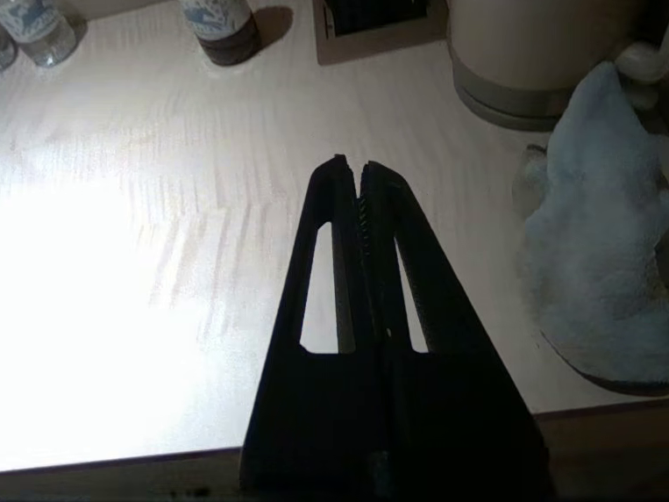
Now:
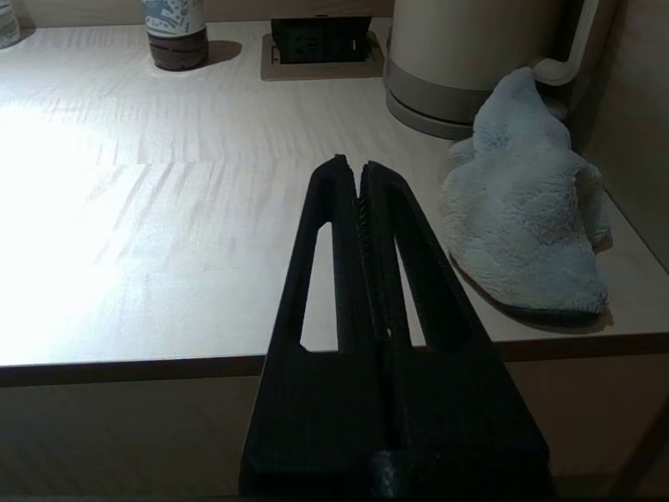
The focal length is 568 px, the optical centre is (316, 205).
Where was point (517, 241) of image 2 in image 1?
[593, 313]
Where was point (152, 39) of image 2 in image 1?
[201, 41]
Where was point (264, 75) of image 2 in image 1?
[320, 58]
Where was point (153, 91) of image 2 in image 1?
[214, 100]
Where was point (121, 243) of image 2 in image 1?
[221, 311]
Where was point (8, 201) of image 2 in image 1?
[118, 270]
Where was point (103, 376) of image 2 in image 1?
[233, 453]
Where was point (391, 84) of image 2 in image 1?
[456, 70]
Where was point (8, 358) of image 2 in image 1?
[158, 446]
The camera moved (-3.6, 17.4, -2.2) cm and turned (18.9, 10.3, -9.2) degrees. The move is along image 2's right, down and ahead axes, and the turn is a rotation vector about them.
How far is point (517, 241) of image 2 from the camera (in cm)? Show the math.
Same point in image 1: (593, 313)
Lens distortion: small
With the camera's turn undone = (593, 313) rotated by (-18.9, -10.3, 9.2) degrees = (466, 552)
Parallax in y = 552 - 241 = 311 px
Pixels from centre = 552 - 205 = 347 px
Depth = (focal length · move down - pixels from centre · move ahead) / parallax = (568 · 17.4 - 347 · (-2.2)) / 311 = (9883.2 - (-763.4)) / 311 = 10646.6 / 311 = 34.2 cm
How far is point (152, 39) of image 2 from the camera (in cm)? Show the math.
Same point in image 1: (201, 41)
Lens distortion: small
With the camera's turn undone = (201, 41) rotated by (-18.9, -10.3, 9.2) degrees = (110, 205)
Parallax in y = 205 - 39 = 166 px
Pixels from centre = 205 - 205 = 0 px
Depth = (focal length · move down - pixels from centre · move ahead) / parallax = (568 · 17.4 - 0 · (-2.2)) / 166 = (9883.2 - 0) / 166 = 9883.2 / 166 = 59.5 cm
